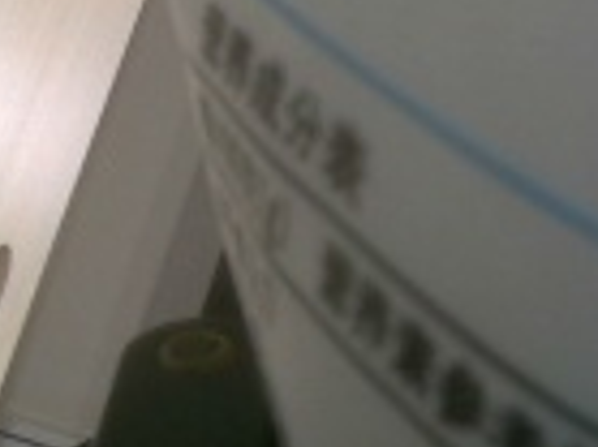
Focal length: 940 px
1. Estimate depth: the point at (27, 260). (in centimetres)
47.8 centimetres, roughly.
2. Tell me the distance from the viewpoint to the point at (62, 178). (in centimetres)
Close to 49.0 centimetres.
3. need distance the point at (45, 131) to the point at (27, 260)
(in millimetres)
About 75 millimetres.
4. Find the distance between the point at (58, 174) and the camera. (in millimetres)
About 482 millimetres.
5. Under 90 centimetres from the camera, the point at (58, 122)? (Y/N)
Y
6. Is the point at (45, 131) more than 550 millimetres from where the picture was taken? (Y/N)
N
